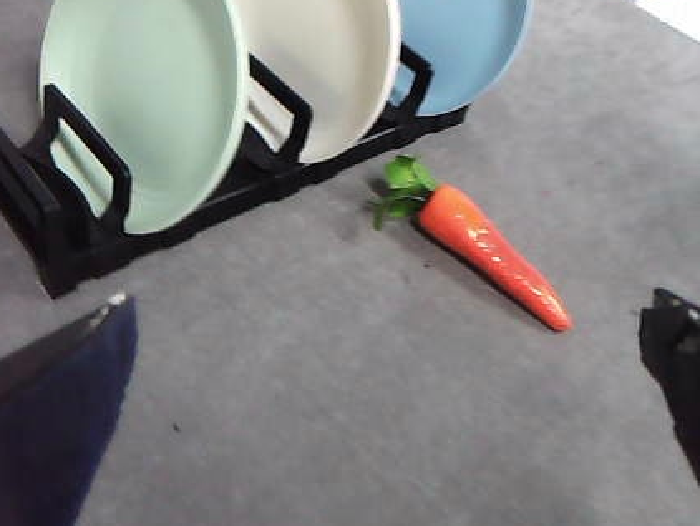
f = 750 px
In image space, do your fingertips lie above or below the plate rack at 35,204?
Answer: below
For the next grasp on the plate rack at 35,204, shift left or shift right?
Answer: left
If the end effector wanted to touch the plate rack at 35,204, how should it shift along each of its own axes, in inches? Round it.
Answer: left by 8 in, down by 4 in, forward by 11 in
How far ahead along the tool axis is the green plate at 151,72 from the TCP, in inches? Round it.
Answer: 16 in
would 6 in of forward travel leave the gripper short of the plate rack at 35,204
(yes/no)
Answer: yes
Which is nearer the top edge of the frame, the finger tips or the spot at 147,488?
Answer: the finger tips
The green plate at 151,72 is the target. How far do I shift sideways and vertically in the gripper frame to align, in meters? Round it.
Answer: left by 0.17 m, down by 0.05 m
